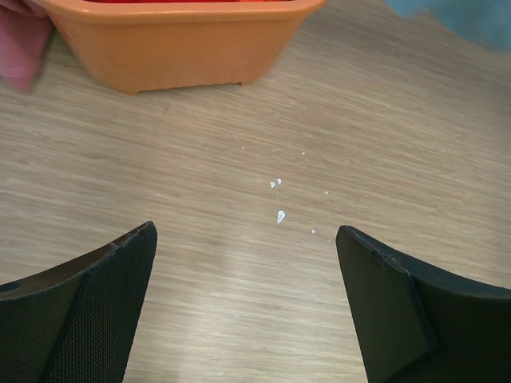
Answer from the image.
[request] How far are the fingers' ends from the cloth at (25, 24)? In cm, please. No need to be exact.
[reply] Around 37 centimetres to the cloth at (25, 24).
